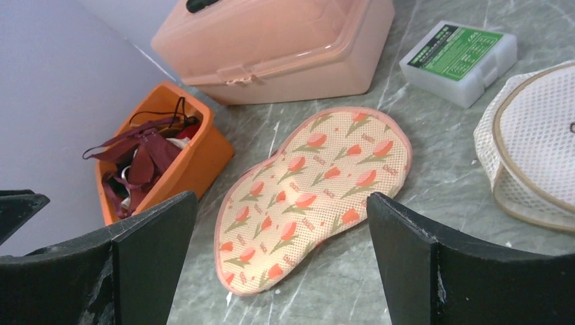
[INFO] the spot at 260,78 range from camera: 49.6cm.
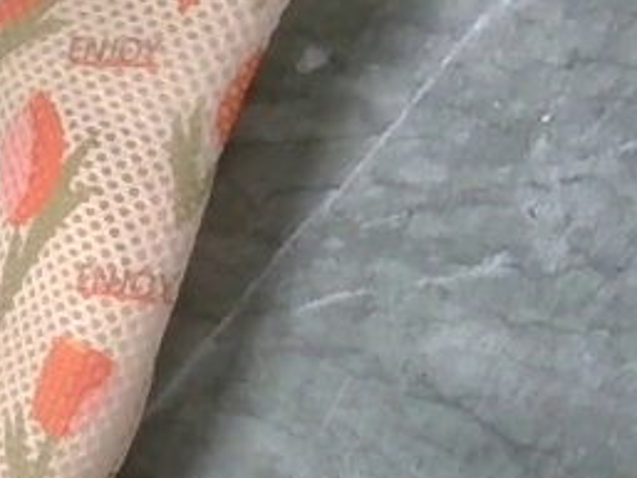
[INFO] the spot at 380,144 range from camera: 24.2cm.
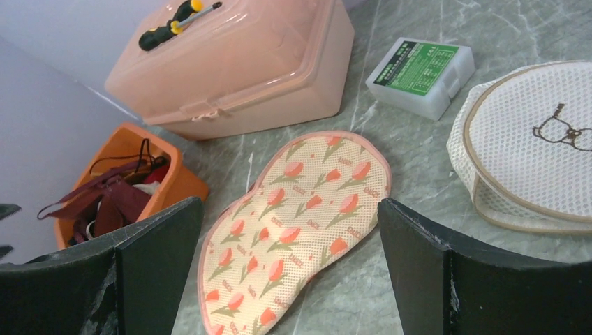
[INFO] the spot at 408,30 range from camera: 47.7cm.
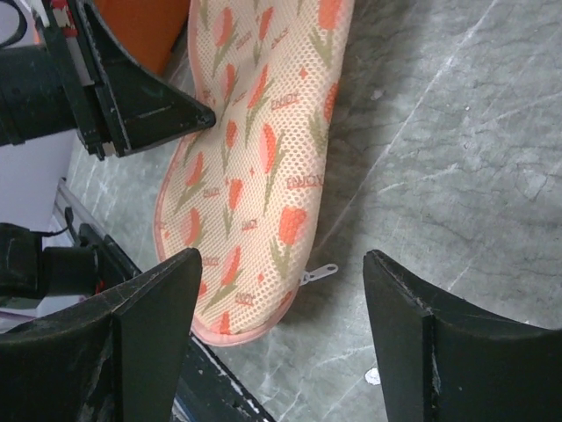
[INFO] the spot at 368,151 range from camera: 22.3cm.
